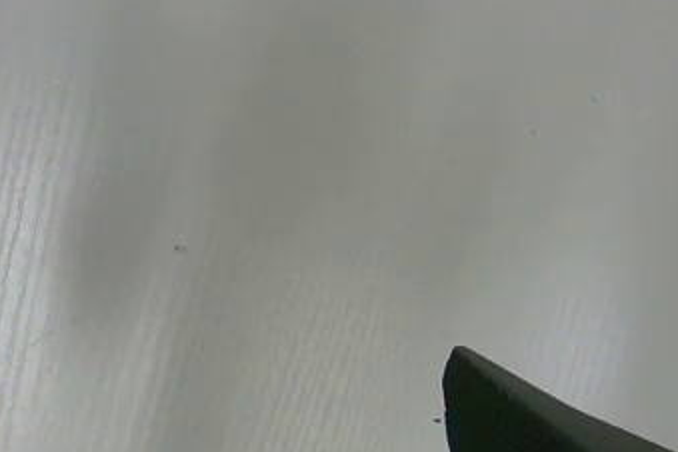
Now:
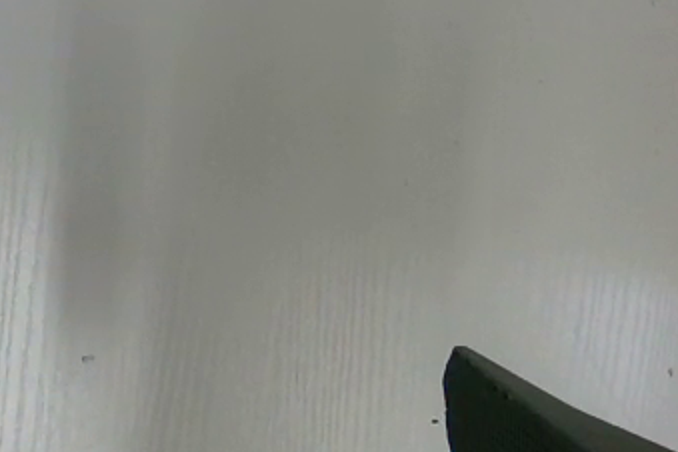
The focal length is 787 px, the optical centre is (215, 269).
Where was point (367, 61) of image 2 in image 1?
out of view
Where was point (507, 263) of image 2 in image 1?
[620, 233]
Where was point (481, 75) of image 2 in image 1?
[631, 35]
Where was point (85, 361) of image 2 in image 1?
[179, 250]
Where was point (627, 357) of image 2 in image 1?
out of view
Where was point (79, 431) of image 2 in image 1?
[158, 322]
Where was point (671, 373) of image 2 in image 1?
out of view
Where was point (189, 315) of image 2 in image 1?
[293, 223]
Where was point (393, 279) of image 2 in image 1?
[504, 227]
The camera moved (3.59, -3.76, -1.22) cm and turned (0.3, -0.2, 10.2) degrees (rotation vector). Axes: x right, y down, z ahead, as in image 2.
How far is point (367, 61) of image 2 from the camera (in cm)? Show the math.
Match in image 1: out of view, so can't triangulate
Depth ≈ 29.9 cm
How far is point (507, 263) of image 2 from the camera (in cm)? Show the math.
Match in image 1: (620, 233)
Lens distortion: small
With the camera's turn undone = (620, 233) rotated by (-0.3, 0.2, -10.2) degrees = (611, 166)
Shift in x = 611 − 507 = 104 px
Pixels from centre = 611 − 215 = 396 px
Depth = (focal length × move right − pixels from centre × move ahead) ÷ shift = (787 × 3.59 − 396 × (-1.22)) ÷ 104 = (2825.33 − (-483.12)) ÷ 104 = 3308.45 ÷ 104 = 31.8 cm
